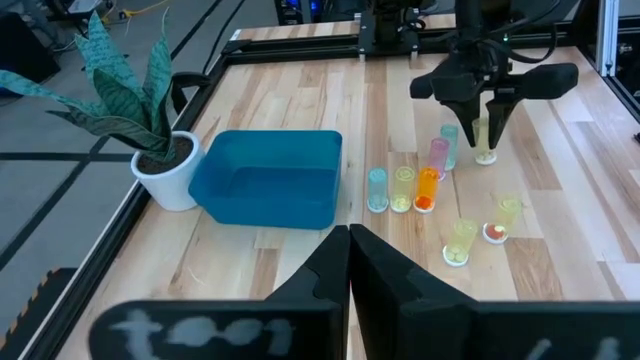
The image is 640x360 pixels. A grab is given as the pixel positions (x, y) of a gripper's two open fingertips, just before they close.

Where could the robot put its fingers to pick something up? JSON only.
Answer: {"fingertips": [[488, 209], [521, 229]]}

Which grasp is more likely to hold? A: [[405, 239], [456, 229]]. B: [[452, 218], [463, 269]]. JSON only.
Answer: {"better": "B", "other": "finger_hits_object"}

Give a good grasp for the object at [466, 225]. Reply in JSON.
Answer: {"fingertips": [[440, 235], [480, 251]]}

